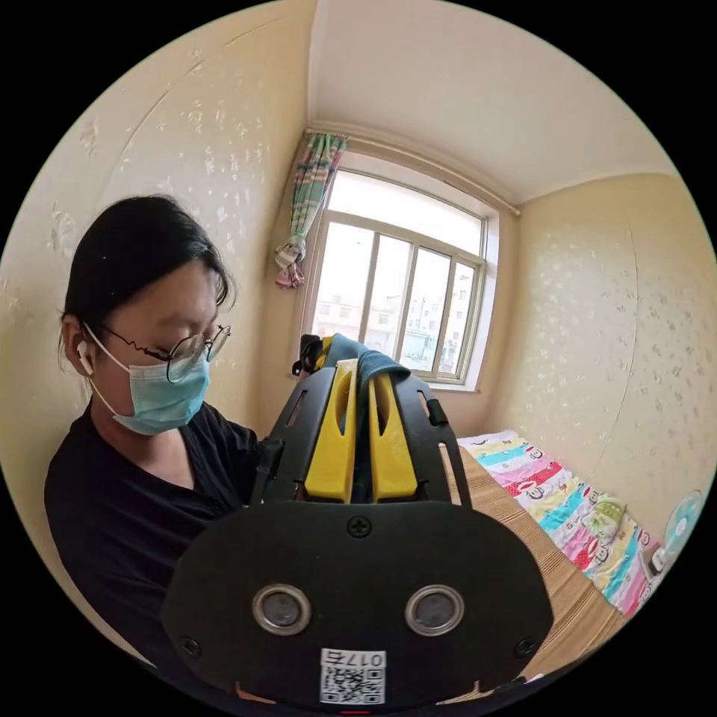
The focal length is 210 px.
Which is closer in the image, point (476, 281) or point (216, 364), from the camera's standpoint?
point (216, 364)

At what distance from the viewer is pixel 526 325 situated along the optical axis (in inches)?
62.65

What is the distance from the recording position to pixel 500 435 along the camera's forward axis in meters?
1.525

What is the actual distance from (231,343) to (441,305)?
1.793 m

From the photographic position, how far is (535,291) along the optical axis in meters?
1.471

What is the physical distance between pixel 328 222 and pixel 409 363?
57.50 inches

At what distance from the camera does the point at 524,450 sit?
128.9 centimetres

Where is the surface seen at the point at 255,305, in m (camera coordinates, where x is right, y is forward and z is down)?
(-0.653, 1.204, -0.385)

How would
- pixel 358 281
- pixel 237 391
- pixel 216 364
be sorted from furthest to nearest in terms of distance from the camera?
pixel 358 281, pixel 237 391, pixel 216 364

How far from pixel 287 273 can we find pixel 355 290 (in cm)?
60.1

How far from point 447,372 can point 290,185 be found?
2.208 meters

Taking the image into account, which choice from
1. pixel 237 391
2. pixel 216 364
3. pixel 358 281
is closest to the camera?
pixel 216 364

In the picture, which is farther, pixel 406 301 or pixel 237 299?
pixel 406 301

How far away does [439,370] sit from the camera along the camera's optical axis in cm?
204.2

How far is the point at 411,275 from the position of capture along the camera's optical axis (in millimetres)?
1746

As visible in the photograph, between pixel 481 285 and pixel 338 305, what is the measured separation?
4.879 feet

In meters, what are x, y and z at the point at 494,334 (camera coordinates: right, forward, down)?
(1.363, 1.807, -0.313)

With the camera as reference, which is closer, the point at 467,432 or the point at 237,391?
the point at 237,391

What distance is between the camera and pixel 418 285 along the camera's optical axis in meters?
1.796

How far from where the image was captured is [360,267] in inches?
65.42

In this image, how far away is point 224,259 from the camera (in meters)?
0.694

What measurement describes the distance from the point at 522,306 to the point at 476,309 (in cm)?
48.0

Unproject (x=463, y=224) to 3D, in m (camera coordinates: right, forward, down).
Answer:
(1.111, 1.738, -1.482)
